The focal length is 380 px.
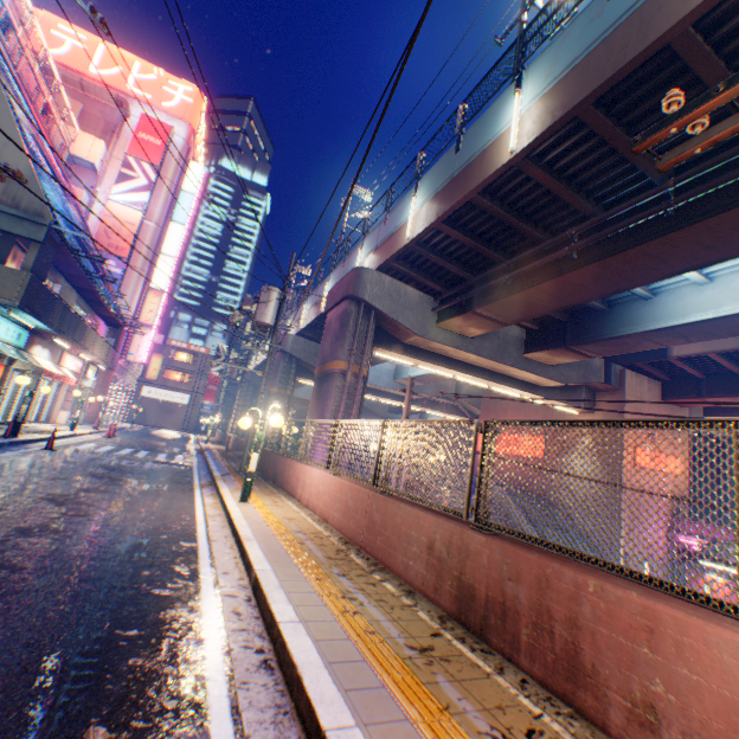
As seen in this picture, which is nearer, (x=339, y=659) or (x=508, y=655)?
(x=339, y=659)

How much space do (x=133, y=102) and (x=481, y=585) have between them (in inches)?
1814

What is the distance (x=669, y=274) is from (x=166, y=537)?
13478 millimetres

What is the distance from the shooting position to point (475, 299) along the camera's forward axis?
15.2 m

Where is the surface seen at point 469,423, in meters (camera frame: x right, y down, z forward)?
(1.26, 0.67, 4.75)

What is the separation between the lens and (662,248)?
9443 mm

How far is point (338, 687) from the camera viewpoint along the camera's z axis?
2.75 m

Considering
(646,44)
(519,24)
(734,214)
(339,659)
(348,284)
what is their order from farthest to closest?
(348,284)
(519,24)
(734,214)
(646,44)
(339,659)

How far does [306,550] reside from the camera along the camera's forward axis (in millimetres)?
6017

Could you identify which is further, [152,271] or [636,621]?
[152,271]

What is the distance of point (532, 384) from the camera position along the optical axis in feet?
70.6

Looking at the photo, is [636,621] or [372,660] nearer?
[636,621]

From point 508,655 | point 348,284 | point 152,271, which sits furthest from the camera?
point 152,271

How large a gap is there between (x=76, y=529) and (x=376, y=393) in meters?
27.6

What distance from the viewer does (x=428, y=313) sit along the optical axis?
681 inches

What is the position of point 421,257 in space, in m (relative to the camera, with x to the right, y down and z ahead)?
(2.11, -4.58, 15.43)

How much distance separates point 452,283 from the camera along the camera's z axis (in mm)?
16762

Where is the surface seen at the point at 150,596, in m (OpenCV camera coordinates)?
(-2.32, 2.41, 4.06)

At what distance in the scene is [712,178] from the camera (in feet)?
27.3

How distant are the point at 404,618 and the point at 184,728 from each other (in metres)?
2.34

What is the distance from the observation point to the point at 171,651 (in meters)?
3.17

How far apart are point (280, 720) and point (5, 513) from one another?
5970 millimetres

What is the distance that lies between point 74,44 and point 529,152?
144 feet
